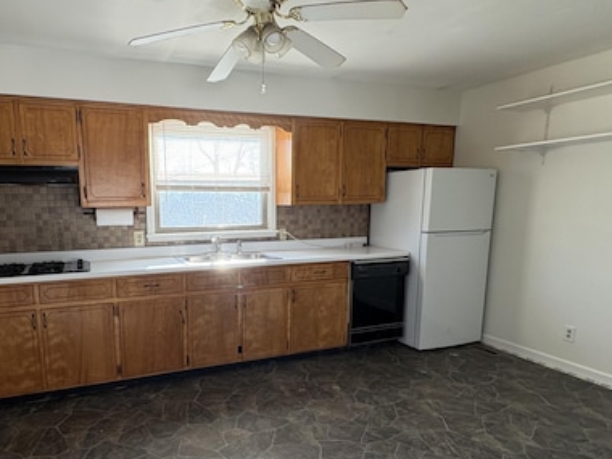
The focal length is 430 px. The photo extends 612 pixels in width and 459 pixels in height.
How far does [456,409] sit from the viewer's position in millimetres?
3125

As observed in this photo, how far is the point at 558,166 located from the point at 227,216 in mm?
2800

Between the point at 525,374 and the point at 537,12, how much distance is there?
265 cm

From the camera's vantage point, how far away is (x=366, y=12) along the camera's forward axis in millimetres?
2059

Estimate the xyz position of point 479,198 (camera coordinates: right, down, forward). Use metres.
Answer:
(1.52, -0.25, 4.38)

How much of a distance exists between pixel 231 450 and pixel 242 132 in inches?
109

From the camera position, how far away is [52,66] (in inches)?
117

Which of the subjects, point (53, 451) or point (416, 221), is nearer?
point (53, 451)

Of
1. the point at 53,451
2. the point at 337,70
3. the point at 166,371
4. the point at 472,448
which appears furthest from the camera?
the point at 337,70

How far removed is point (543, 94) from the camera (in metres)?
4.14

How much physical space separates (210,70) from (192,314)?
80.0 inches

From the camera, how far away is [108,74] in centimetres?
319

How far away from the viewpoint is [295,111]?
159 inches

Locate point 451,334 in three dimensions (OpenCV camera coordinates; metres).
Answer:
(1.34, 1.03, 4.37)

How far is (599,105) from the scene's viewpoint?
381 centimetres

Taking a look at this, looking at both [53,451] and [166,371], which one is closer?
[53,451]

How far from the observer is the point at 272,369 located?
3635 millimetres

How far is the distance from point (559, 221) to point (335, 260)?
1833 millimetres

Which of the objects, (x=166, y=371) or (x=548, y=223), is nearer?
(x=166, y=371)

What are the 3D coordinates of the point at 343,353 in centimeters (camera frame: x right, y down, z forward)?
(32, 119, 411)

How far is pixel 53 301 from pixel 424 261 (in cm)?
316

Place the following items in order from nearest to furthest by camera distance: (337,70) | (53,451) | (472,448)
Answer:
1. (53,451)
2. (472,448)
3. (337,70)

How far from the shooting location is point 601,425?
306 cm
